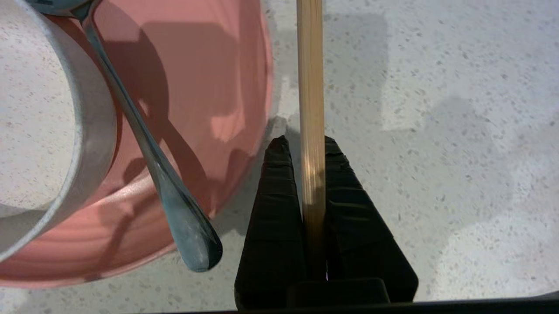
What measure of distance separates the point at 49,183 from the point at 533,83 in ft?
0.93

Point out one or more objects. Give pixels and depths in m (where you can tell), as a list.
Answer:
- pale-pink plate [205,87]: 0.154 m
- slim grey metal spoon [166,191]

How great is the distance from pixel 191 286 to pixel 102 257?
0.05 metres

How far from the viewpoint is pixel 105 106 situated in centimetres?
12.8

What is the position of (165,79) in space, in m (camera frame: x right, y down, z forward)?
(-0.059, -0.043, 0.153)

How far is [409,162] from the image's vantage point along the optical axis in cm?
16.7

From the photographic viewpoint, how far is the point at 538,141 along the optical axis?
0.18 m

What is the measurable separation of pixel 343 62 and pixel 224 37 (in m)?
0.07

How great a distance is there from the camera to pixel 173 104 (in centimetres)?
15.4

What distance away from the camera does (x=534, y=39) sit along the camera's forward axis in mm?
170

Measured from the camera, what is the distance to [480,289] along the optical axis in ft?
0.59

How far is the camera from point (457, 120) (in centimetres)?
16.9

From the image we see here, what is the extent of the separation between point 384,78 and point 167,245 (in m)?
0.15

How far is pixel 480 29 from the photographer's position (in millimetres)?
166

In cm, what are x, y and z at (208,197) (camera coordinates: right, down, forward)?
(-3.5, 2.0, 14.8)
